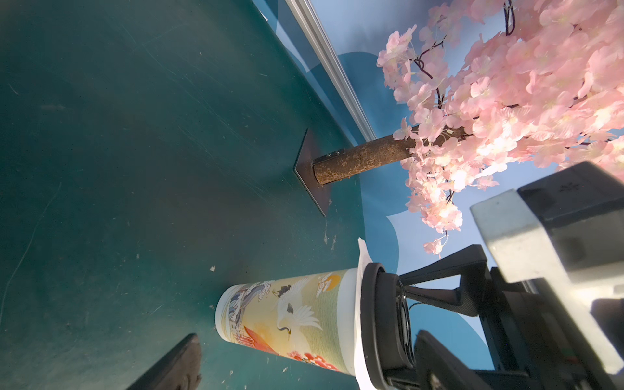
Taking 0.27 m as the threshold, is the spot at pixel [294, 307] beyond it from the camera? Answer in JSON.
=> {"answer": false}
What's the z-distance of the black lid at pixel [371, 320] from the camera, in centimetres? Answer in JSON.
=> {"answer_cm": 14.6}
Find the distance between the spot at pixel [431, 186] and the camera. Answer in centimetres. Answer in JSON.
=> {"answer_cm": 44.8}
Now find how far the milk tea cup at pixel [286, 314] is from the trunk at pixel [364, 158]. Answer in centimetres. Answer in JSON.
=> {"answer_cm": 32.4}
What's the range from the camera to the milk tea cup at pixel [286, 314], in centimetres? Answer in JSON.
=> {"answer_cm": 18.4}
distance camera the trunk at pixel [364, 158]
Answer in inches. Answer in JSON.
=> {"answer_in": 16.9}
